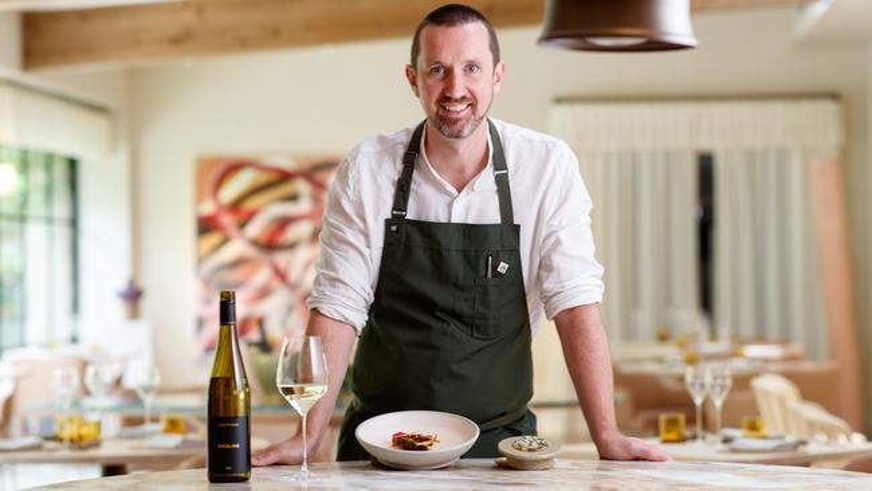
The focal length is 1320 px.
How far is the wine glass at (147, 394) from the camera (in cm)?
476.6
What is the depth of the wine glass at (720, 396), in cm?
438.7
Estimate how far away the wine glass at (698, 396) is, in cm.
437.9
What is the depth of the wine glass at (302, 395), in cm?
215.2
